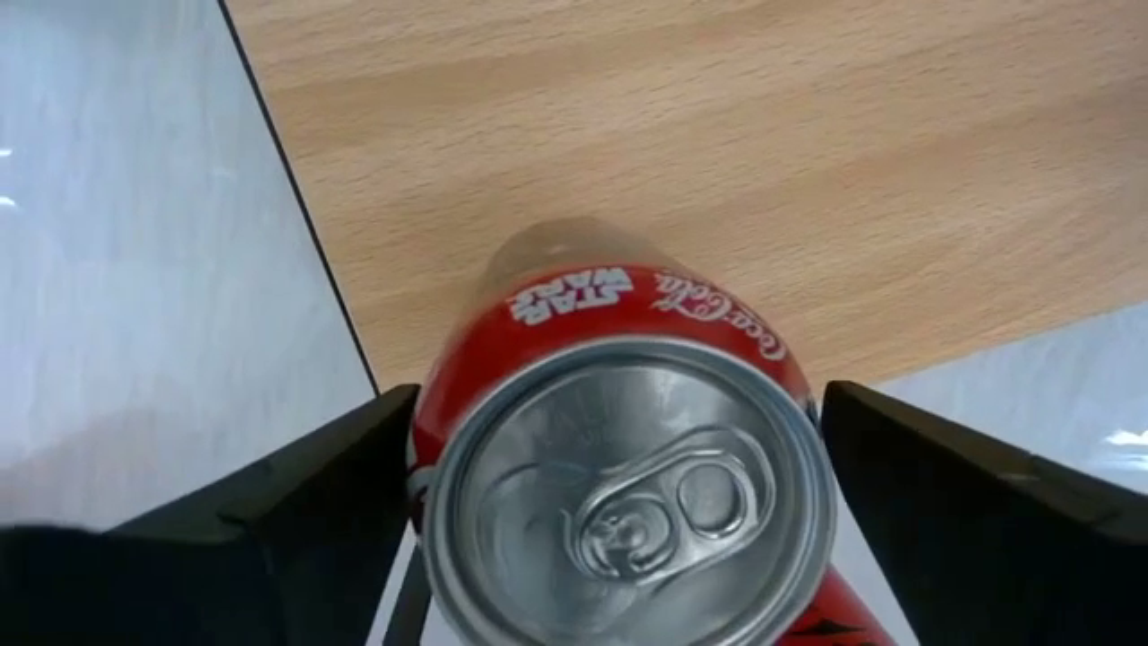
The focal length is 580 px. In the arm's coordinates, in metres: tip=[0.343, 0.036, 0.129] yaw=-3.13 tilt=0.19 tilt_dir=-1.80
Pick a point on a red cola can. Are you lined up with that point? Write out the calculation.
Red cola can: at (619, 481)
Where the gripper would land: (625, 420)
Gap right in the picture: about -0.005 m
Gap up in the picture: about 0.001 m
Picture right, in the arm's axes = (cos(yaw), sin(yaw)) = (cos(-3.13), sin(-3.13)) = (-1.000, -0.012)
Picture up, in the arm's axes = (-sin(yaw), cos(yaw)) = (0.012, -1.000)
Move = gap right * picture right + gap up * picture up = -0.005 * (-1.000, -0.012) + 0.001 * (0.012, -1.000) = (0.005, -0.001) m
New position = tip + move = (0.343, 0.036) + (0.005, -0.001) = (0.348, 0.035) m
Distance to move = sqrt(0.005^2 + (-0.001)^2) = 0.005 m
Lined up (within 0.02 m)? 0.005 < 0.02, so yes
